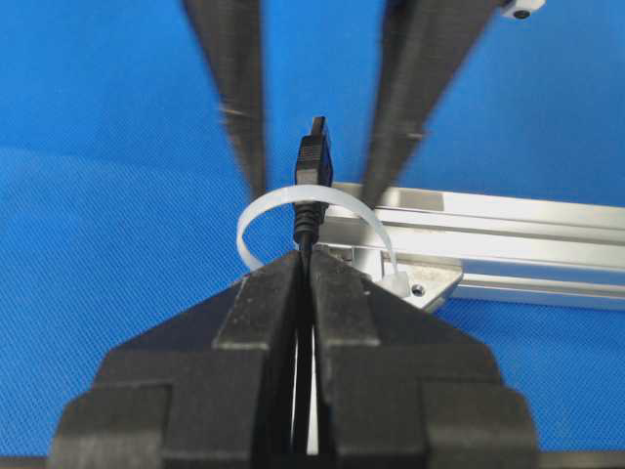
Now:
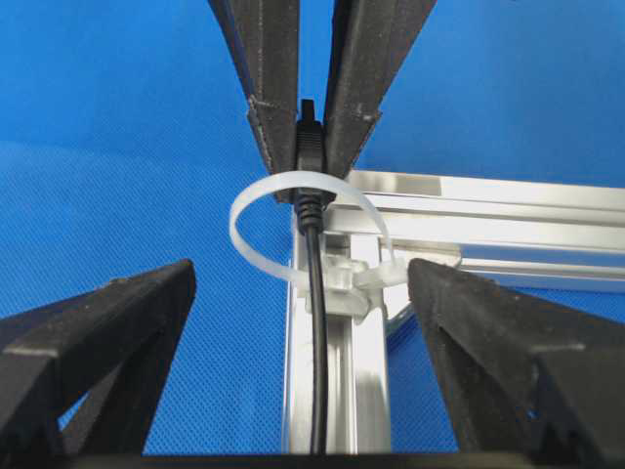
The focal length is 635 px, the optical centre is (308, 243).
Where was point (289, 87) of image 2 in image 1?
moved
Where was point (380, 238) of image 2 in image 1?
[383, 252]
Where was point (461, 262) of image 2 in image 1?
[462, 277]
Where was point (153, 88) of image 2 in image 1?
[158, 97]
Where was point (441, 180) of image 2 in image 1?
[443, 195]
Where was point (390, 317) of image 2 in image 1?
hidden
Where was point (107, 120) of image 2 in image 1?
[113, 128]
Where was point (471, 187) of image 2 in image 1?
[472, 202]
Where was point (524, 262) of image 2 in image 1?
[523, 277]
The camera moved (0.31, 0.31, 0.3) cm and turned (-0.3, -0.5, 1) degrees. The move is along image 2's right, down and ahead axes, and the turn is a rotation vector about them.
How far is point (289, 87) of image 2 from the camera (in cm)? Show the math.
Same point in image 1: it moved, so can't triangulate
Depth ~ 14.4 cm
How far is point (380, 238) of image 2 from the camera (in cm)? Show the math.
Same point in image 1: (383, 252)
Lens distortion: small
Without the rotation = (383, 252) rotated by (0.3, 0.5, -1) degrees = (389, 247)
Disparity in x = 389 - 380 = 9 px, too small to triangulate
Depth ~ 21.2 cm
